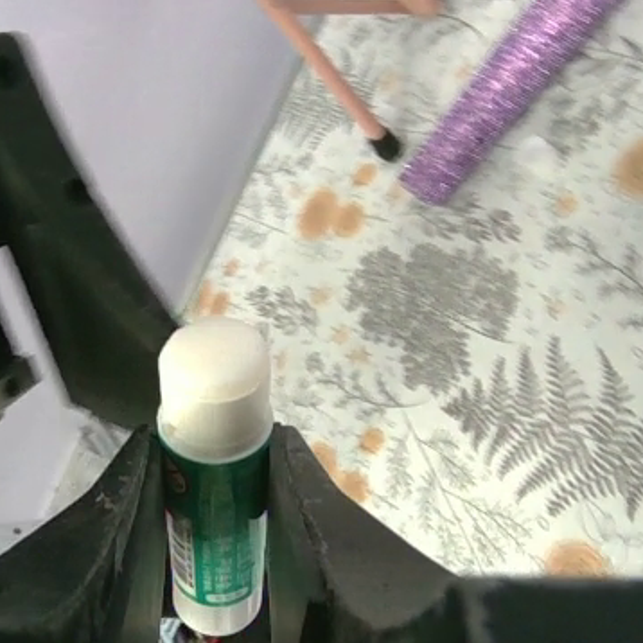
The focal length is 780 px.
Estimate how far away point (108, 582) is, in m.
0.08
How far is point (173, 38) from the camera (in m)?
0.77
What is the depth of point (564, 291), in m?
0.47
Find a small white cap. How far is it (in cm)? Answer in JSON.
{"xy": [216, 356], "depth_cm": 12.0}
